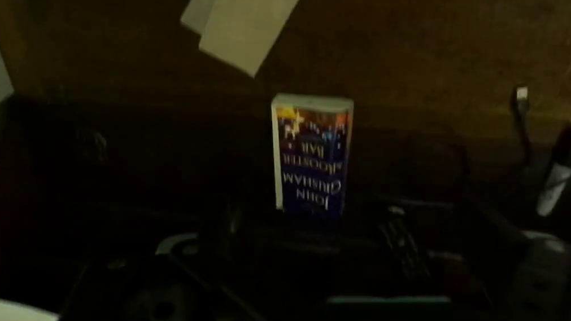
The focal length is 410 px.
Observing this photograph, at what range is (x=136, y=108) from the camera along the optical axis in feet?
2.142

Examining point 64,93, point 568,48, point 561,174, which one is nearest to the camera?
point 568,48

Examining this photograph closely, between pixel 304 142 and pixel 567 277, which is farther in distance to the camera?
pixel 304 142

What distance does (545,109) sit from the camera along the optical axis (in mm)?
519

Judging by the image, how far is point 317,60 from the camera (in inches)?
21.34

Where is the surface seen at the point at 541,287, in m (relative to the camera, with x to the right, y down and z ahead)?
(0.056, 0.028, 0.094)

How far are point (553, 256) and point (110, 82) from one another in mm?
640

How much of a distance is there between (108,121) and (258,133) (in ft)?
0.863

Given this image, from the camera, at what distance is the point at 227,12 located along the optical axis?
0.525m

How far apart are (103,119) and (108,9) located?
0.194 meters

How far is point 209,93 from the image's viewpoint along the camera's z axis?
60.6cm

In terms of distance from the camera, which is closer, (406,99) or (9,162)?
(406,99)

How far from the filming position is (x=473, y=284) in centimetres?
69.9

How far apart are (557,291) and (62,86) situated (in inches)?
28.41

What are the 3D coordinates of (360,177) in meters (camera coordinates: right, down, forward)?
(0.112, 0.025, 0.630)

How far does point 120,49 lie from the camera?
0.596 m

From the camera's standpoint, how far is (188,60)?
1.911 feet

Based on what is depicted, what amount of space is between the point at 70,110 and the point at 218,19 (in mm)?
330

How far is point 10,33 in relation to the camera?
0.621 meters

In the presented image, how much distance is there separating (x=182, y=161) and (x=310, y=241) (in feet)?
0.857

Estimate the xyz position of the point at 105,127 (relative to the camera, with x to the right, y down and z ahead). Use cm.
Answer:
(-30.6, -5.6, 69.0)

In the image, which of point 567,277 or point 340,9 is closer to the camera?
point 567,277

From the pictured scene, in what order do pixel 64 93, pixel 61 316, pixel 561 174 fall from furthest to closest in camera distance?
pixel 64 93 → pixel 561 174 → pixel 61 316
